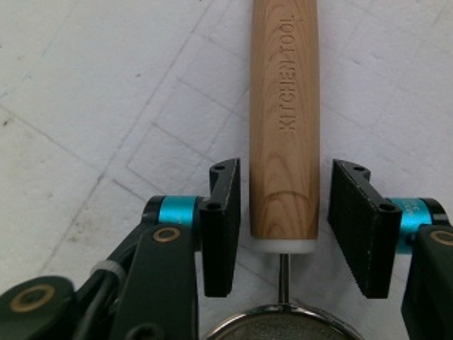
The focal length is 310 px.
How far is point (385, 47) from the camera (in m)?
0.12
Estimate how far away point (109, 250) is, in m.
0.12
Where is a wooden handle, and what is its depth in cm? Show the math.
Location: (283, 72)
Edge pixels: (251, 119), (319, 119)
Size in pixels = 319 - 251 = 68 px
Real size ~ 2.0 cm
Depth = focal length * real size / size in pixels = 310 * 2.0 / 68 = 9.1 cm
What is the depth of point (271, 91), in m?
0.10
